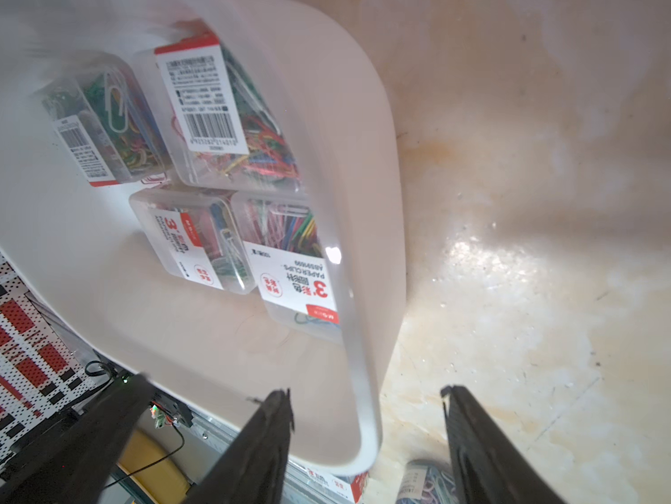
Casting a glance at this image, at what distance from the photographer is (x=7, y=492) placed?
0.132 m

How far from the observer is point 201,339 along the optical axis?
189 millimetres

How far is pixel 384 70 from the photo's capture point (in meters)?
0.099

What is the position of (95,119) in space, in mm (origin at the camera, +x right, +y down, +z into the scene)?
(-110, -57, 149)

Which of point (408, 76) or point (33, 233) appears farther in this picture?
point (33, 233)

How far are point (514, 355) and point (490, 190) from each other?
7.5 centimetres

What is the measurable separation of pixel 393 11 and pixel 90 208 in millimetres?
223

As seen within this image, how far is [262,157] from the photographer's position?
117 mm

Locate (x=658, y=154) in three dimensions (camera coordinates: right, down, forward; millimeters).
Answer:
(89, -25, 73)

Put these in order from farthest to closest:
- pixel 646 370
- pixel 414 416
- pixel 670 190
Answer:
pixel 414 416 → pixel 646 370 → pixel 670 190

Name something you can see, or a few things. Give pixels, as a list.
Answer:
- storage box (374, 165)

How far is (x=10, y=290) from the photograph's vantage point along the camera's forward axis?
0.608m

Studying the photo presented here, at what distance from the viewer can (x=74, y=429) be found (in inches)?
5.69

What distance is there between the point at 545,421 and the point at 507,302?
0.069 meters

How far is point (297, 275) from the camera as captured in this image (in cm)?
13.3

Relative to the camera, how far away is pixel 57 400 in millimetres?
720

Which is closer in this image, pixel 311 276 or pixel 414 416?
pixel 311 276

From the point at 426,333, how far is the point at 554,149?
0.317 ft
